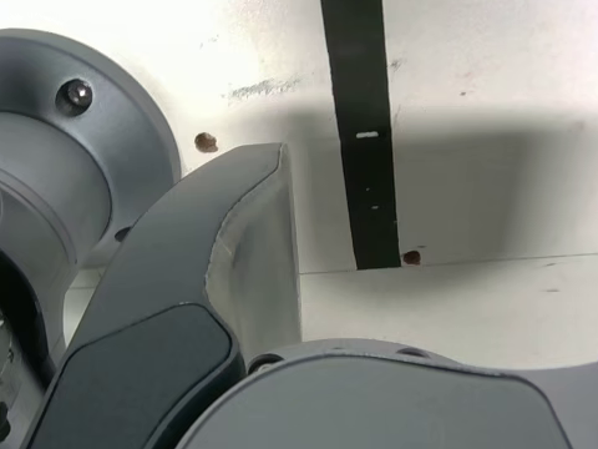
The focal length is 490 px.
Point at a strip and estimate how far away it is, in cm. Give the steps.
Position in the image: (360, 94)
Edge pixels: (331, 82), (388, 77)
Size in the image = sqrt((388 - 331)^2 + (82 - 77)^2) = 57 px
Actual size: about 2.0 cm
Depth = focal length * actual size / size in the image = 490 * 2.0 / 57 = 17.2 cm
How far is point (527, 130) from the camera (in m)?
0.180
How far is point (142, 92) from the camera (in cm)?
18.0
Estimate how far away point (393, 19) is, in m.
0.161
